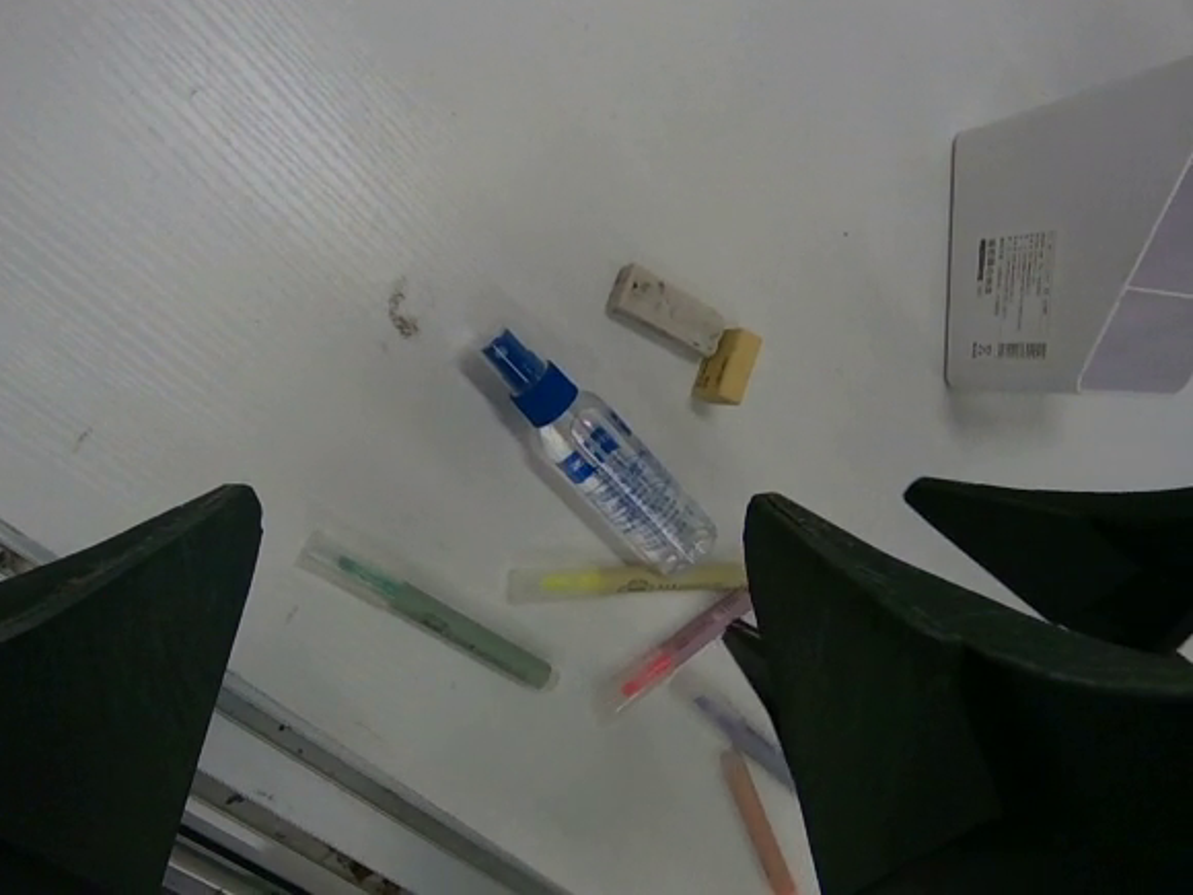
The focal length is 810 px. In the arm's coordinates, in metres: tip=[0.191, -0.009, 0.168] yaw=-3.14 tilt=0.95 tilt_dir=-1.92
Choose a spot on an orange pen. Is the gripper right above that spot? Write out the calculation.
Orange pen: at (757, 821)
Going straight down, the gripper lands at: (320, 451)
Gap right in the picture ≈ 0.209 m
Gap up in the picture ≈ -0.185 m
Picture right, in the arm's axes = (cos(yaw), sin(yaw)) = (cos(-3.14), sin(-3.14)) = (-1.000, -0.002)
Picture up, in the arm's axes = (-sin(yaw), cos(yaw)) = (0.002, -1.000)
Move = gap right · picture right + gap up · picture up = 0.209 · (-1.000, -0.002) + (-0.185) · (0.002, -1.000) = (-0.209, 0.185) m
New position = tip + move = (0.191, -0.009) + (-0.209, 0.185) = (-0.018, 0.176) m
Distance to move = √((-0.209)² + 0.185²) = 0.279 m
Lined up (within 0.02 m)? 0.279 ≥ 0.02, so no
